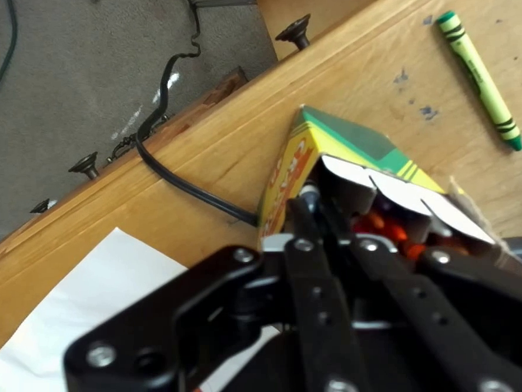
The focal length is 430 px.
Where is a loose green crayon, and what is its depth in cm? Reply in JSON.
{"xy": [479, 80], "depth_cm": 23.2}
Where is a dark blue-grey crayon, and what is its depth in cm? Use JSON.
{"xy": [309, 192], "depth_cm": 17.1}
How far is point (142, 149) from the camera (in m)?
0.282
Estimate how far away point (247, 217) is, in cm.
27.5
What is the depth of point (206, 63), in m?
0.987
